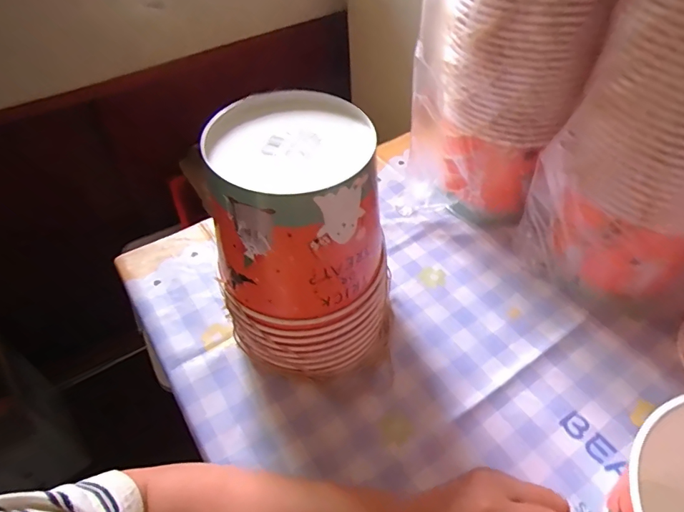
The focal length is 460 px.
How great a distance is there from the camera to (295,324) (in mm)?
408

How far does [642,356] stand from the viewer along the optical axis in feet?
1.536

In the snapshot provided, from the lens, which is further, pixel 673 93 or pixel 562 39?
pixel 562 39

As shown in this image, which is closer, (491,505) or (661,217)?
(491,505)

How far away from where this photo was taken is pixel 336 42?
1124 millimetres

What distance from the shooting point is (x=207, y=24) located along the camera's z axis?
972 millimetres

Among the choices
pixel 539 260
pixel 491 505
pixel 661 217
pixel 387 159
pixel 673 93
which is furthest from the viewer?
pixel 387 159

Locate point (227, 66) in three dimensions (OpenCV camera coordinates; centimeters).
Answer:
(-24.4, -40.6, 98.9)

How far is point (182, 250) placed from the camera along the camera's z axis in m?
0.584

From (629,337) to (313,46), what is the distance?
3.010 feet

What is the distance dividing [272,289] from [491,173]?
302 millimetres

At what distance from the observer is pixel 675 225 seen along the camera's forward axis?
392 mm

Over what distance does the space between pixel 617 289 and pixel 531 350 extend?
0.357 feet

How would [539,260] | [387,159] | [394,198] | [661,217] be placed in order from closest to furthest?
[661,217] → [539,260] → [394,198] → [387,159]

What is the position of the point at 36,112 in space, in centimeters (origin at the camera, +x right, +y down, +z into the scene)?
(-52.7, -24.8, 79.9)

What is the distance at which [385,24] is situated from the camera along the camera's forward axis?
44.38 inches

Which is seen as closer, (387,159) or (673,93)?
(673,93)

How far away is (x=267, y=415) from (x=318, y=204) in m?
0.225

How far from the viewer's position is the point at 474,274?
549 mm

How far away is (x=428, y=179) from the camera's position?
61.4 cm

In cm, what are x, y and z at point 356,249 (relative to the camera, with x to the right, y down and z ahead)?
(1.2, -0.6, 37.6)

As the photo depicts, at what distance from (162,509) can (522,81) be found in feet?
1.565

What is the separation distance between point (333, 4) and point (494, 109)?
0.992 m
